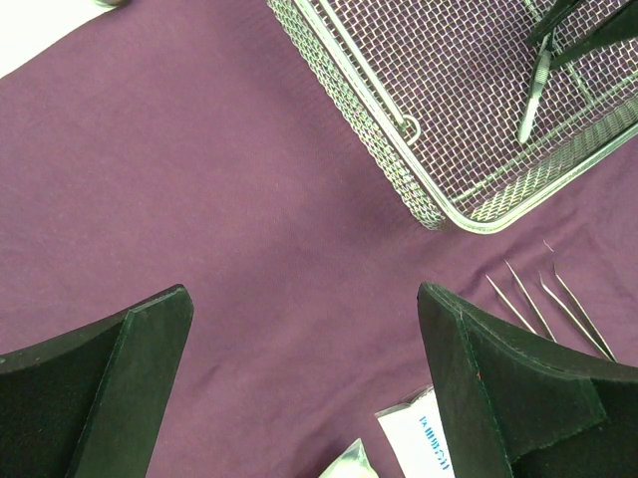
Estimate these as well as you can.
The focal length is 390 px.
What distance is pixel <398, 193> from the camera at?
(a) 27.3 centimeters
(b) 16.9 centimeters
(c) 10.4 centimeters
(a) 27.3 centimeters

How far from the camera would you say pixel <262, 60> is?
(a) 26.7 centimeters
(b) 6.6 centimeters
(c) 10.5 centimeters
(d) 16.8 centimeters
(a) 26.7 centimeters

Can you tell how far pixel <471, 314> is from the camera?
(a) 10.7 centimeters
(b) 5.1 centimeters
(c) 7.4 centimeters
(a) 10.7 centimeters

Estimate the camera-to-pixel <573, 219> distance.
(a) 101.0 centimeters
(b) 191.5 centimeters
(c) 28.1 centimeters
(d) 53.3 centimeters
(c) 28.1 centimeters

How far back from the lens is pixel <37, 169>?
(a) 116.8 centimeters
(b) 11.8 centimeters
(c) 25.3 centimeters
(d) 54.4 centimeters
(c) 25.3 centimeters

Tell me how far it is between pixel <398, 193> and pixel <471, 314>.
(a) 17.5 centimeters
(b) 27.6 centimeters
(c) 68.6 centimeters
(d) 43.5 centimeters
(a) 17.5 centimeters

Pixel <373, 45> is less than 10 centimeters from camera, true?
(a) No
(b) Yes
(a) No

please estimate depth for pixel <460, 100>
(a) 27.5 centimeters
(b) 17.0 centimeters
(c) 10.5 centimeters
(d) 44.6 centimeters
(a) 27.5 centimeters

